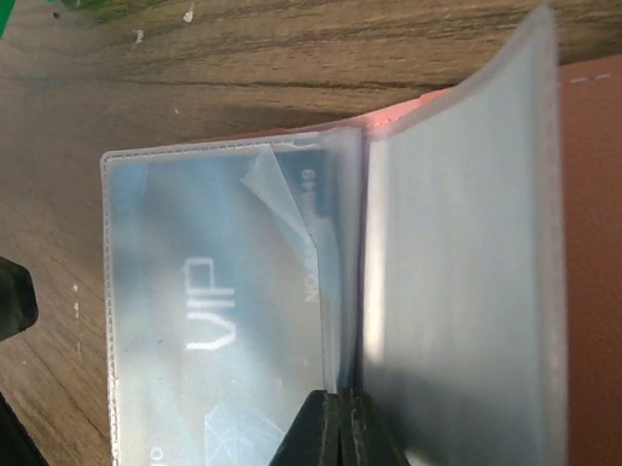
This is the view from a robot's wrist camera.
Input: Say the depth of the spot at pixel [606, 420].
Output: 7.4 cm
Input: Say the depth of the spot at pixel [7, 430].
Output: 28.4 cm
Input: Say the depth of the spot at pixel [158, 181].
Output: 12.1 cm
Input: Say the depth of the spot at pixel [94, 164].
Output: 20.2 cm
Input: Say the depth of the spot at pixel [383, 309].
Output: 10.3 cm
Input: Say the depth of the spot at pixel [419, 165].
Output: 9.8 cm
